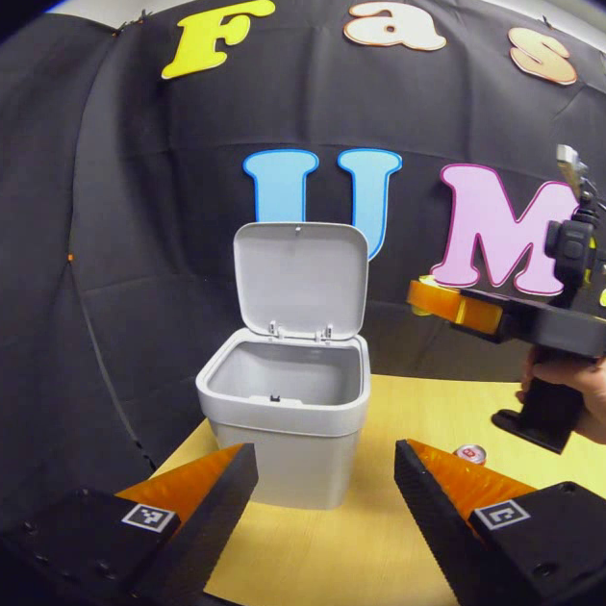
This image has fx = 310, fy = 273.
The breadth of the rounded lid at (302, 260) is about 19 centimetres.
